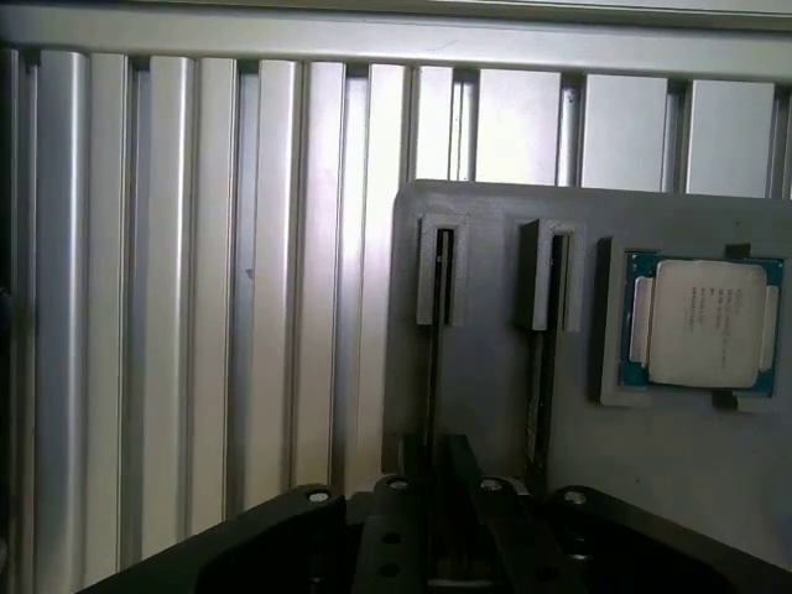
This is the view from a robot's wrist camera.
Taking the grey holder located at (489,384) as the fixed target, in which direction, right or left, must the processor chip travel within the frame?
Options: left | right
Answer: left
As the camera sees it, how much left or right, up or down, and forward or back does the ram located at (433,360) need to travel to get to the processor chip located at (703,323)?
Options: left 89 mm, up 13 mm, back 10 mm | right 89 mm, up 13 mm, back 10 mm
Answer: right 89 mm, up 13 mm, back 10 mm
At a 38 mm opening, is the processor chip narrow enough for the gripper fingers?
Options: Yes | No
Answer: No
